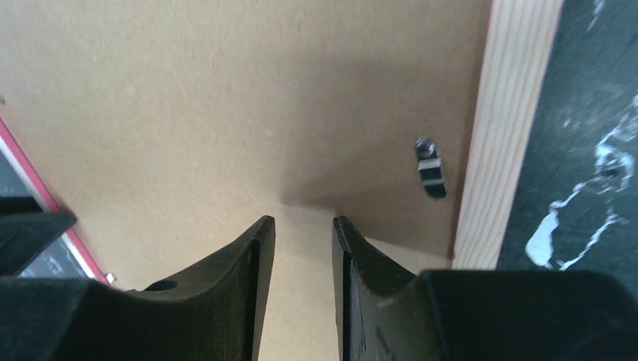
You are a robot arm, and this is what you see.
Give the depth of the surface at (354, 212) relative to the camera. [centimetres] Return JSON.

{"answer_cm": 15.0}

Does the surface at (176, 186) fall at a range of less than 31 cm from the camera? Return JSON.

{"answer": true}

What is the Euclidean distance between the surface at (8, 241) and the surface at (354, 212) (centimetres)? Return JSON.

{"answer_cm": 26.4}

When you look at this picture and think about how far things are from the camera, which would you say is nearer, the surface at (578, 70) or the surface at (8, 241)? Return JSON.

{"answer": "surface at (578, 70)"}

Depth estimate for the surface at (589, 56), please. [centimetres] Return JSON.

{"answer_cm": 9.3}

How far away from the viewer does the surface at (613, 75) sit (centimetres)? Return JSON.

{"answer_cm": 9.3}

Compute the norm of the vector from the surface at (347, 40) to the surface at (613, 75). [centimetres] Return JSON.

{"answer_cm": 7.6}

